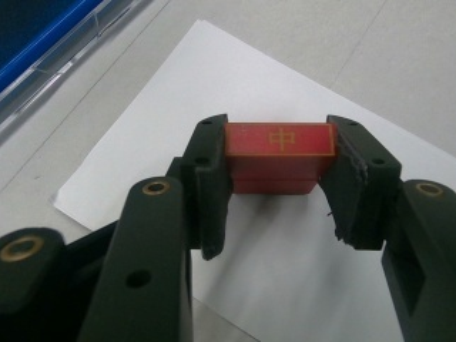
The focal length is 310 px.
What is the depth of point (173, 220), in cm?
6.2
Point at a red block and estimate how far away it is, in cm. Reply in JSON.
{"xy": [278, 154], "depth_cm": 8.0}
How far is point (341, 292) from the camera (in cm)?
11.8
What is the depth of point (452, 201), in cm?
6.6
